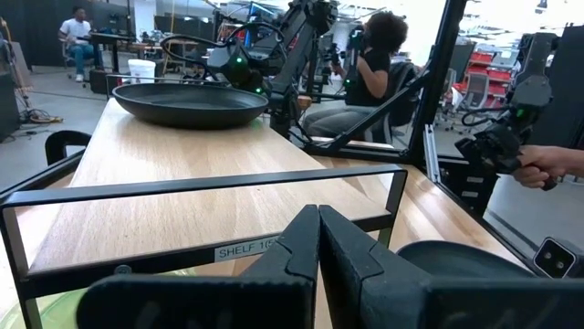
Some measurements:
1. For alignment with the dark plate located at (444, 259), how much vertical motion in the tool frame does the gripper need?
Down by 19.3 cm
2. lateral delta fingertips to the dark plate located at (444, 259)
Right by 19.0 cm
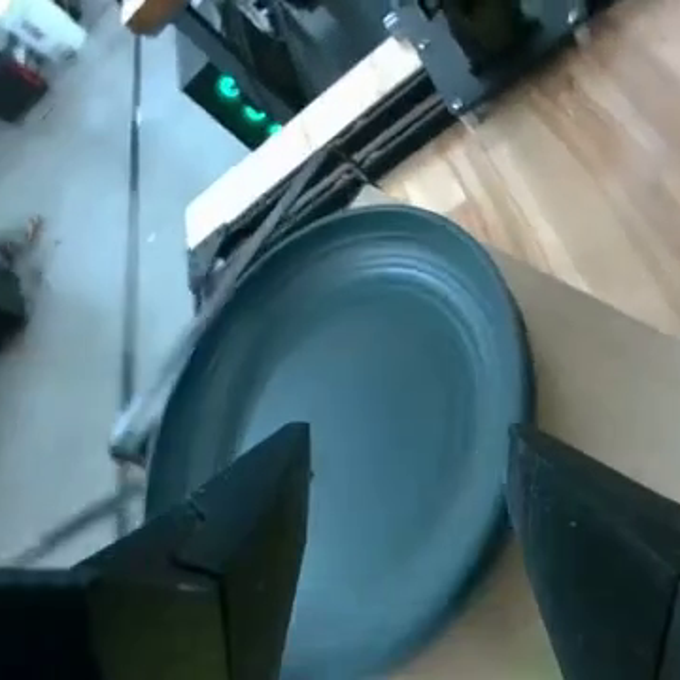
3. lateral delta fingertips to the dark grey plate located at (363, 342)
Left by 1.0 cm
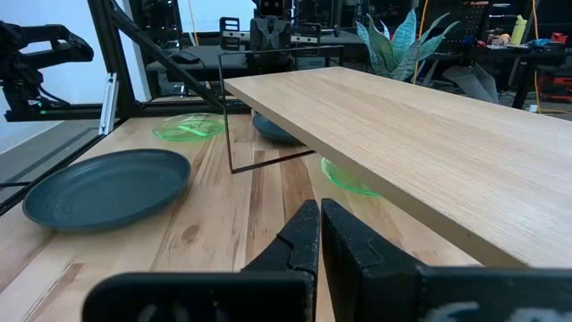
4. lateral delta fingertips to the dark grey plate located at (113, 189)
Left by 26.6 cm
